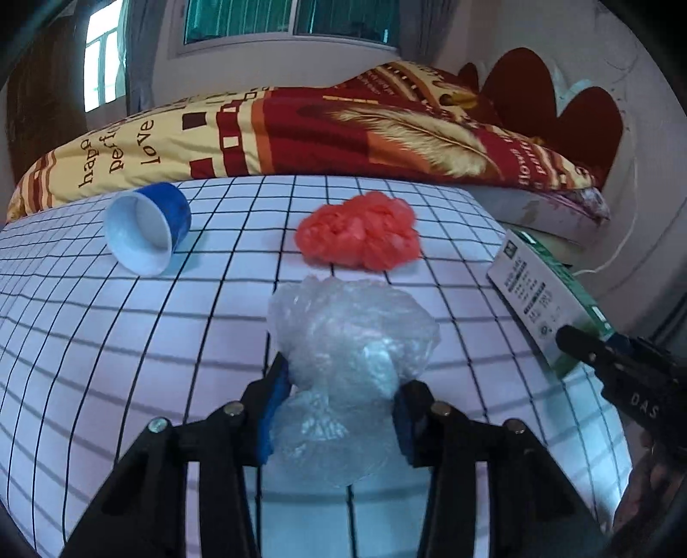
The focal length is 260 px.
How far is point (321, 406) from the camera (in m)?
0.084
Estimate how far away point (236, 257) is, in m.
0.223
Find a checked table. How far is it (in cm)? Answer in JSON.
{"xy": [128, 343], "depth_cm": 14.8}
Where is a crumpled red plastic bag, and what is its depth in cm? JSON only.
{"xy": [358, 236], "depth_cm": 19.6}
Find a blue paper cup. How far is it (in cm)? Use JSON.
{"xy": [145, 227], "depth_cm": 19.7}
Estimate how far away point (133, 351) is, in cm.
14.4
